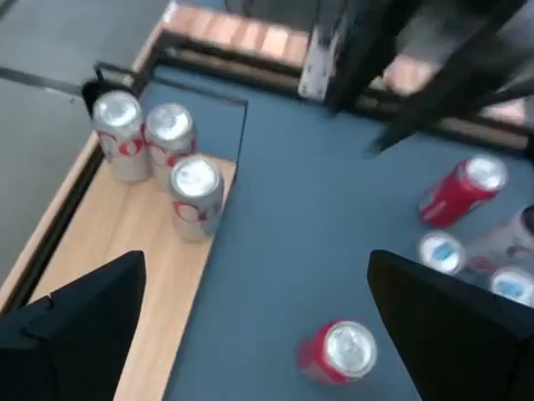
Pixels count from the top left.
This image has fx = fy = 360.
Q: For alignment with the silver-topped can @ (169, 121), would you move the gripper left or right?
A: Should be left.
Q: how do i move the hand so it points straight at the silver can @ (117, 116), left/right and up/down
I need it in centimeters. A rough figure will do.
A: 15 cm left and 0 cm up in the gripper's frame.
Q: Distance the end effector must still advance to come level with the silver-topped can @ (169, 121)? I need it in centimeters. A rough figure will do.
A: Close to 37 cm.
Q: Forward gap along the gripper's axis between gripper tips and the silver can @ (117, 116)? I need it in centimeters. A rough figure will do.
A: Roughly 37 cm.
